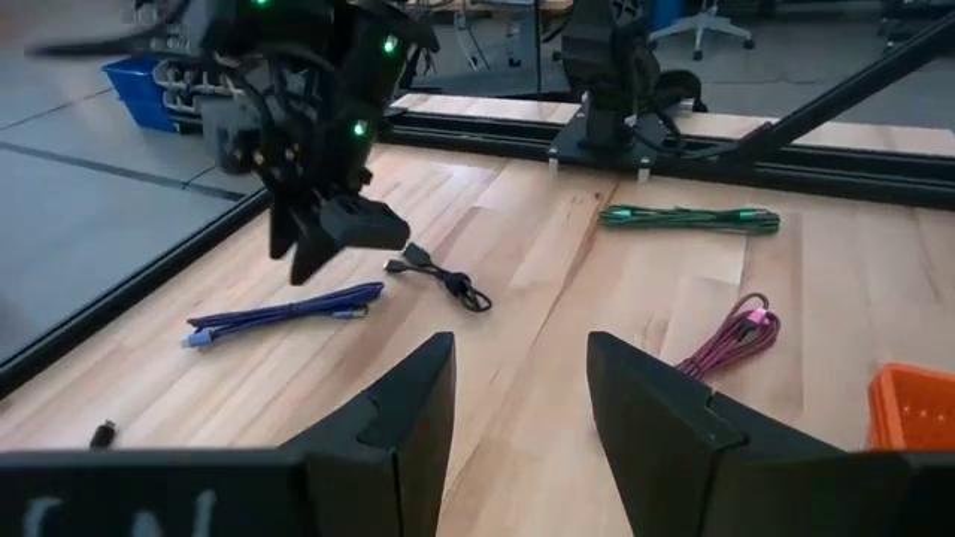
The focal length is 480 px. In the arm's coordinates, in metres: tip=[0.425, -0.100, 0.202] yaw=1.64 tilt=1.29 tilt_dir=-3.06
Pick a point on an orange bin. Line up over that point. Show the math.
Orange bin: at (910, 390)
Spot straight below the gripper: below the image
Error right in the image ≈ 0.204 m
Error up in the image ≈ 0.086 m
Image right, in the arm's axes = (cos(yaw), sin(yaw)) = (cos(1.64), sin(1.64)) = (-0.069, 0.998)
Image up, in the arm's axes = (-sin(yaw), cos(yaw)) = (-0.998, -0.069)
Move = error right * image right + error up * image up = 0.204 * (-0.069, 0.998) + 0.086 * (-0.998, -0.069) = (-0.100, 0.198) m
New position = tip + move = (0.425, -0.100) + (-0.100, 0.198) = (0.325, 0.098) m
Length of the move = sqrt((-0.100)^2 + 0.198^2) = 0.222 m
Lined up already (within 0.02 m)? 0.222 >= 0.02, so no
